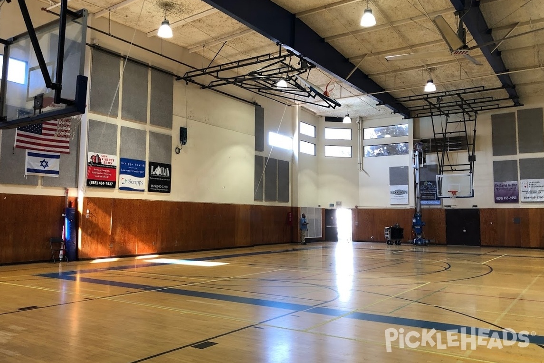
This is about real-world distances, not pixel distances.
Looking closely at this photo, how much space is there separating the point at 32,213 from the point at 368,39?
12.1 m

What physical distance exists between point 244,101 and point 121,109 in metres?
6.71

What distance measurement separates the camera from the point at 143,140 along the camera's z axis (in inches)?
573

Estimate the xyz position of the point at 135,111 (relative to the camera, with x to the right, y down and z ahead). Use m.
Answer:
(-4.73, -2.44, 14.27)

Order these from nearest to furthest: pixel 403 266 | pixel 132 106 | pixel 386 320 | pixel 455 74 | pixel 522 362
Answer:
pixel 522 362, pixel 386 320, pixel 403 266, pixel 132 106, pixel 455 74

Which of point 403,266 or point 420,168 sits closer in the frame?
point 403,266

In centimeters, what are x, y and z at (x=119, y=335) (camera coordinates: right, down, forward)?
(-165, 166, 446)

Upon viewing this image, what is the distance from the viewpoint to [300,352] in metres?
3.92

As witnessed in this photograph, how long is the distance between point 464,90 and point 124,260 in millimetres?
16509

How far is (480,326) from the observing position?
4.98 m

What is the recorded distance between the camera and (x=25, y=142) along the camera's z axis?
11.6m

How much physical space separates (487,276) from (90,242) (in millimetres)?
11071

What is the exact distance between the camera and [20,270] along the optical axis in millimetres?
10097

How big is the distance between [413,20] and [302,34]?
343 centimetres

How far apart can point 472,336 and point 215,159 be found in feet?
45.9

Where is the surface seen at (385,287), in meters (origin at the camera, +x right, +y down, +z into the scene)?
(2.16, 2.02, 7.93)

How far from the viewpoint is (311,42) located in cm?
1373

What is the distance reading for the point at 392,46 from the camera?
49.1 feet

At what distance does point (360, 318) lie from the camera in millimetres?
5314

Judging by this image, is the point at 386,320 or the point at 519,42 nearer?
the point at 386,320

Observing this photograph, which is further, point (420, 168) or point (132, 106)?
point (420, 168)

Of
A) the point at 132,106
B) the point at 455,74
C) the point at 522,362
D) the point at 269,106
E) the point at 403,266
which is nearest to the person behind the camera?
the point at 522,362

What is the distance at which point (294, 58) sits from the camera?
16400 mm
